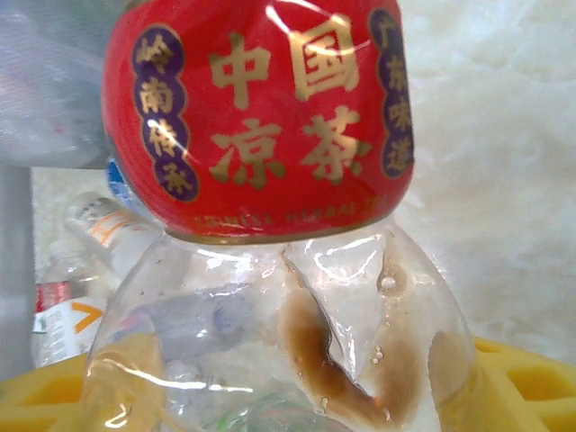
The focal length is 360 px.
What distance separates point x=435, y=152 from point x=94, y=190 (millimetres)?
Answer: Approx. 432 millimetres.
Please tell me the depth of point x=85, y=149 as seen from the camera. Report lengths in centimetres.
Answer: Approx. 35.6 centimetres.
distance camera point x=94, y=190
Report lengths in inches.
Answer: Approx. 18.5 inches.
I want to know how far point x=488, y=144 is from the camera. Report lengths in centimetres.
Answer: Approx. 19.5 centimetres.
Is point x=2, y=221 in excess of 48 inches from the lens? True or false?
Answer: False.
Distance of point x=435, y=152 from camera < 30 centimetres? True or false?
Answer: True.
